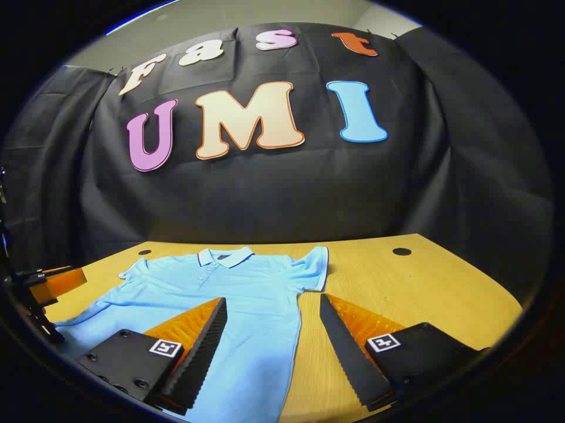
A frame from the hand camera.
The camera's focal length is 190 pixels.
Operator: What depth does the camera see the spot at pixel (362, 86) at? Answer in a sentence.
Robot: The camera's distance to the spot at pixel (362, 86) comes out to 49.4cm.
Operator: Is the spot at pixel (318, 338) more distant from the camera than 8cm? True or false?
Robot: true
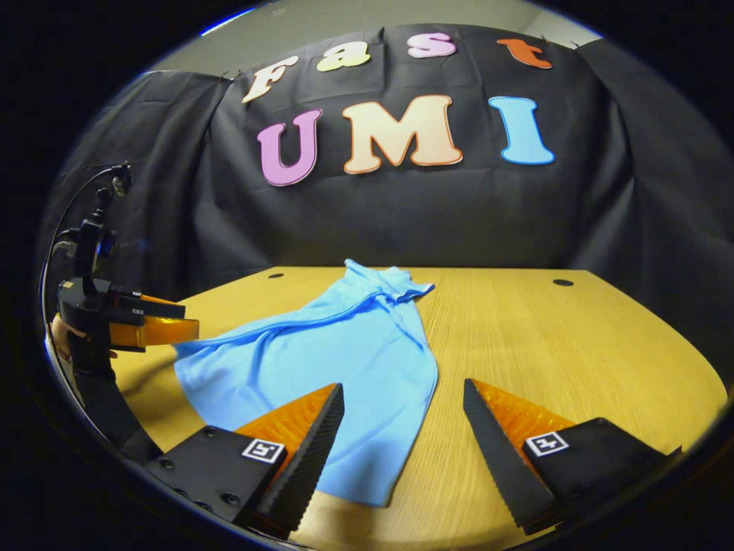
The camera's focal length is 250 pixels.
Operator: What depth does the camera see the spot at pixel (234, 372) at? Answer in a sentence.
Robot: The camera's distance to the spot at pixel (234, 372) comes out to 25.3cm.
Operator: Is the spot at pixel (250, 334) more distant from the camera than 10cm? True or false?
Robot: true
